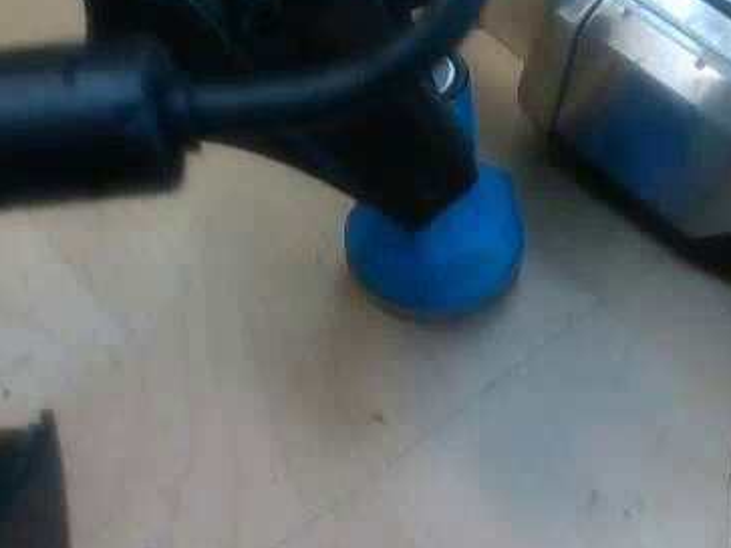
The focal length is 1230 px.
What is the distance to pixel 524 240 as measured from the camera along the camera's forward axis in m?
0.353

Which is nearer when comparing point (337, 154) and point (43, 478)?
point (43, 478)

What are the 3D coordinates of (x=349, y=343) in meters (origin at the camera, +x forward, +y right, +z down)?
(0.336, -0.004, 0.019)

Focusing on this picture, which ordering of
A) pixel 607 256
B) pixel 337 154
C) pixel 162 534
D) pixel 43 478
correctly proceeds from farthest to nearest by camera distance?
pixel 607 256 > pixel 162 534 > pixel 337 154 > pixel 43 478

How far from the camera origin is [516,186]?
0.367 metres

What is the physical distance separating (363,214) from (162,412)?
2.96 inches

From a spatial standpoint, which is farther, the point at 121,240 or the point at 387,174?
the point at 121,240

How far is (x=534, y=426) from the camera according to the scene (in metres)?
0.315

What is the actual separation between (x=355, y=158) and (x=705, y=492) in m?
0.122

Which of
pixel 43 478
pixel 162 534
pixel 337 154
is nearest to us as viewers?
pixel 43 478

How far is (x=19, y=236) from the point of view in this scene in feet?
1.226

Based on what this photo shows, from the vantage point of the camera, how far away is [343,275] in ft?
1.154

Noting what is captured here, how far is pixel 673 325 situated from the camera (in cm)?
33.0

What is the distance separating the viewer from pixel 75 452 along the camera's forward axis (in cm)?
32.3

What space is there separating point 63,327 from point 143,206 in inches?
1.89

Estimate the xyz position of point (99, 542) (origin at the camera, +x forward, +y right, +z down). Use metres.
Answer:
(0.306, -0.065, 0.066)

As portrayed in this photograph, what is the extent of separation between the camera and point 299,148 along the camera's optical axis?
0.252m

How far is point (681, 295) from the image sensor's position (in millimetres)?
336

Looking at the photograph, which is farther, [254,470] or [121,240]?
[121,240]

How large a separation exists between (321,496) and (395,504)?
0.062 feet

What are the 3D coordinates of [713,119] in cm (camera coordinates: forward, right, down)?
(30.7, 8.7, -3.9)

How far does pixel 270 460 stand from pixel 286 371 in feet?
0.089

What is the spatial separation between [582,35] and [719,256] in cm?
7.3
